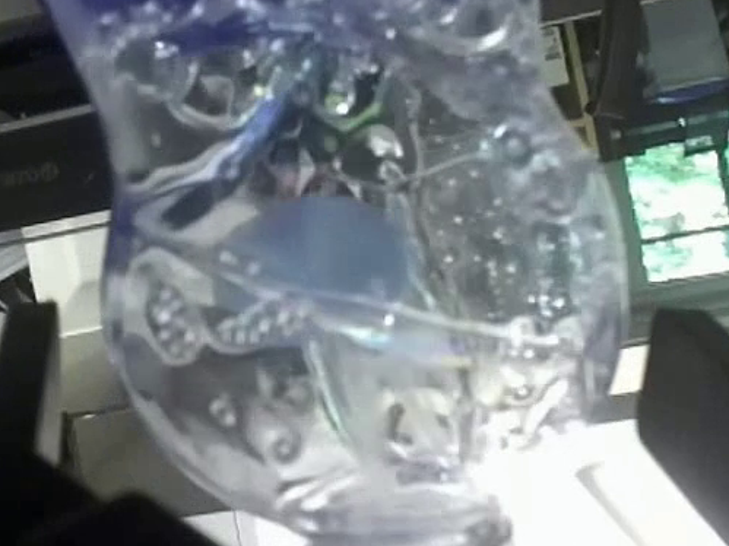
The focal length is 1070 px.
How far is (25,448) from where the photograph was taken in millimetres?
113

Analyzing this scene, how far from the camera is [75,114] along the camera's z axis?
2.744 ft

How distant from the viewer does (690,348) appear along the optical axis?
0.160 meters

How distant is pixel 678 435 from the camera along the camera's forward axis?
0.163 meters

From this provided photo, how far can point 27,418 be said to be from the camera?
12.1 cm

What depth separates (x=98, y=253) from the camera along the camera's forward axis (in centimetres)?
85.0
